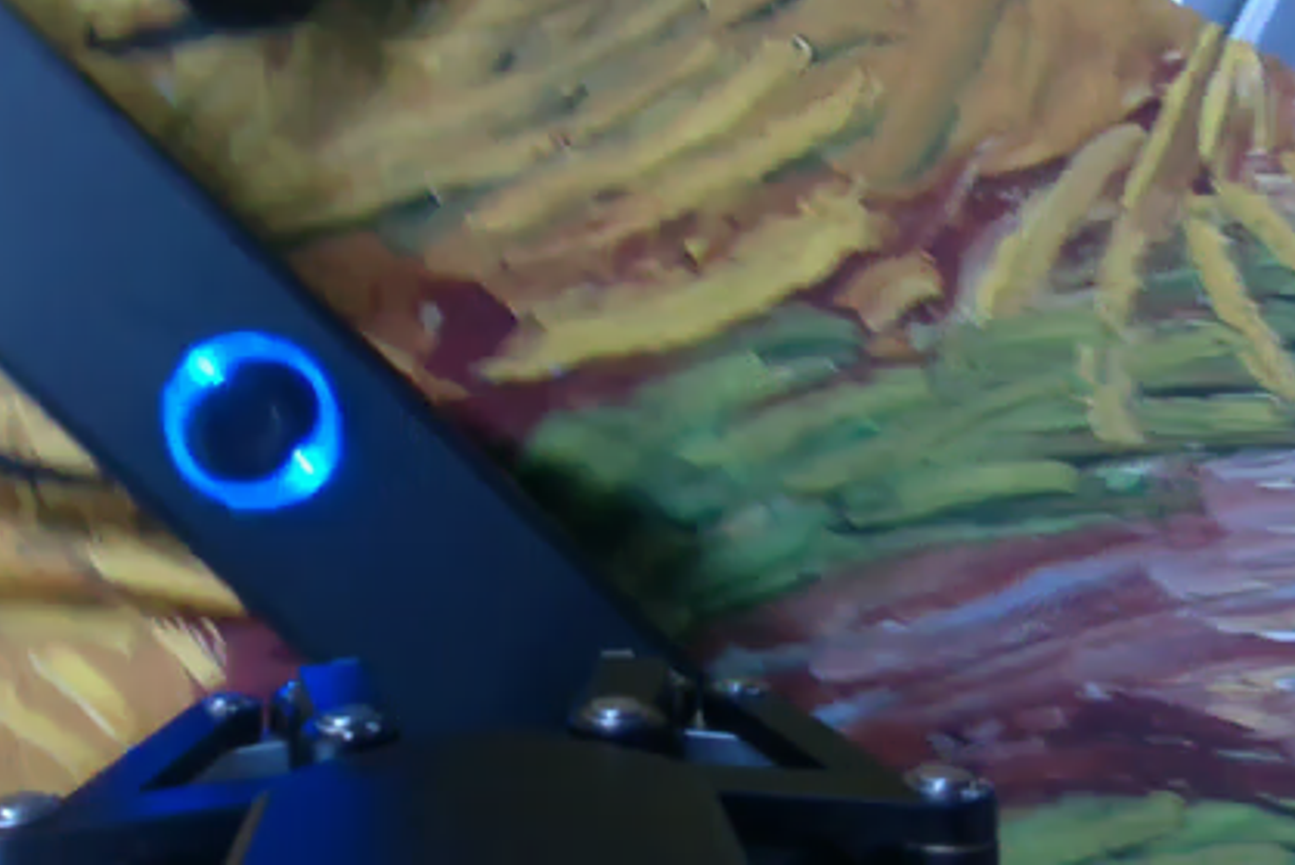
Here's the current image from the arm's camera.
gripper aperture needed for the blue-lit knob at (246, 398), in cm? approximately 3.6 centimetres
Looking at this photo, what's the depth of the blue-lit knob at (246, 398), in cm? approximately 29.9 centimetres
